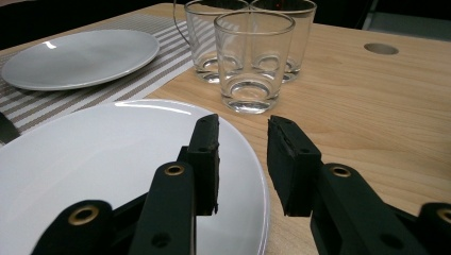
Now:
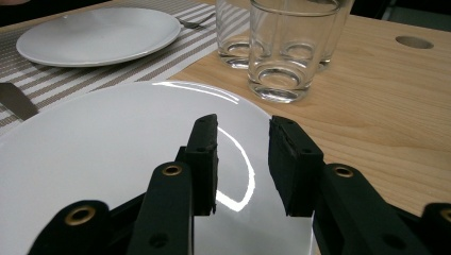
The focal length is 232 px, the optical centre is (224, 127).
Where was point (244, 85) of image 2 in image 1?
[218, 99]
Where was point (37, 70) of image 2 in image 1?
[22, 94]
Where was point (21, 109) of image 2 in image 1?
[4, 134]
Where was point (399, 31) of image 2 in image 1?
[367, 38]
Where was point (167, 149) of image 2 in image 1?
[142, 164]
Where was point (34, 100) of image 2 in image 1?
[17, 124]
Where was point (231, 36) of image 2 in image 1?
[205, 53]
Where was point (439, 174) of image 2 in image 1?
[392, 172]
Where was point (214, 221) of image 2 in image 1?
hidden
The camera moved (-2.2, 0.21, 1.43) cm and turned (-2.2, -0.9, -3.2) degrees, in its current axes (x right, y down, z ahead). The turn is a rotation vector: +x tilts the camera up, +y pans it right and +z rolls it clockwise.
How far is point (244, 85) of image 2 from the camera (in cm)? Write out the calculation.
Match in image 1: (218, 99)
Lens distortion: small
Corrected for the turn = (218, 99) rotated by (2.2, 0.9, 3.2) degrees = (223, 90)
Shift in x = 223 − 244 = -21 px
Pixels from centre = 223 − 224 = -1 px
Depth = (focal length × move right − pixels from centre × move ahead) ÷ shift = (232 × (-2.2) − (-1) × 1.43) ÷ (-21) = (-510.4 − (-1.43)) ÷ (-21) = -508.97 ÷ (-21) = 24.2 cm
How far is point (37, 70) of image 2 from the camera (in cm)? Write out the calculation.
Match in image 1: (22, 94)
Lens distortion: small
Corrected for the turn = (22, 94) rotated by (2.2, 0.9, 3.2) degrees = (29, 74)
Shift in x = 29 − 37 = -8 px, too small to triangulate
Depth ≈ 26.6 cm
